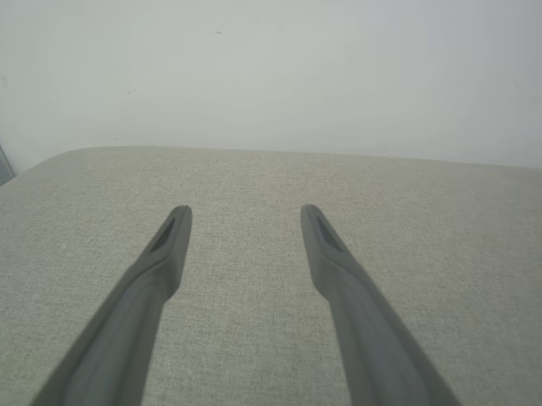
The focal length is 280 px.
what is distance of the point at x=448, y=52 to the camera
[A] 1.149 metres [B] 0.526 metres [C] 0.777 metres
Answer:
[B]
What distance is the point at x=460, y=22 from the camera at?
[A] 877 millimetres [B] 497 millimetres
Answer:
[B]
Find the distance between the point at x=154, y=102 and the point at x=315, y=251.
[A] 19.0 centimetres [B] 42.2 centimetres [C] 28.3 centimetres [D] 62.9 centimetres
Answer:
[D]
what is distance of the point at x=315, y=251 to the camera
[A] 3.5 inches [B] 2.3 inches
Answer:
[A]
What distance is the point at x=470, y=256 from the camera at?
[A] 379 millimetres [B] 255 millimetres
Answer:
[B]
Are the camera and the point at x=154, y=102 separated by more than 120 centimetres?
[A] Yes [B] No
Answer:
[B]
